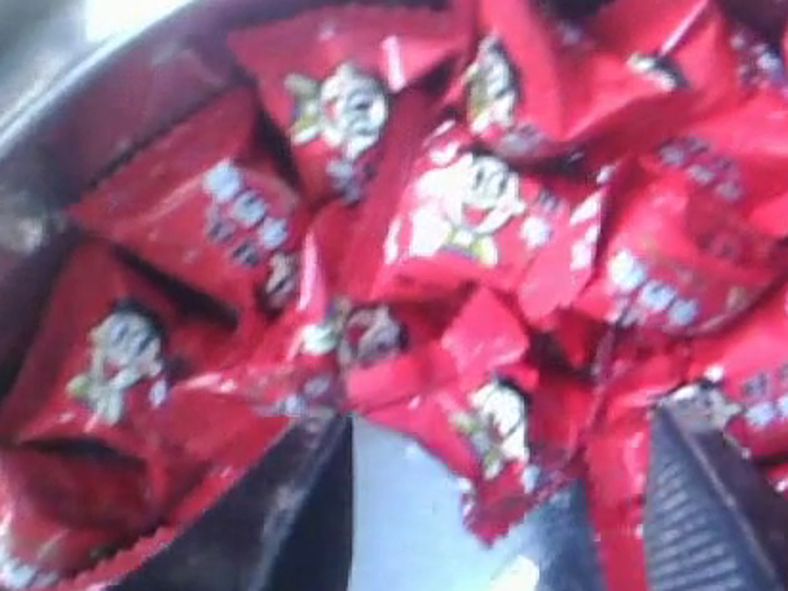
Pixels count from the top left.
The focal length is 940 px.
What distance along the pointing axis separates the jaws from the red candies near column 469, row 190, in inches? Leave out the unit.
0.8
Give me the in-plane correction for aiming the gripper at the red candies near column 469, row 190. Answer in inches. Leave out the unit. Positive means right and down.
-0.2, -1.2
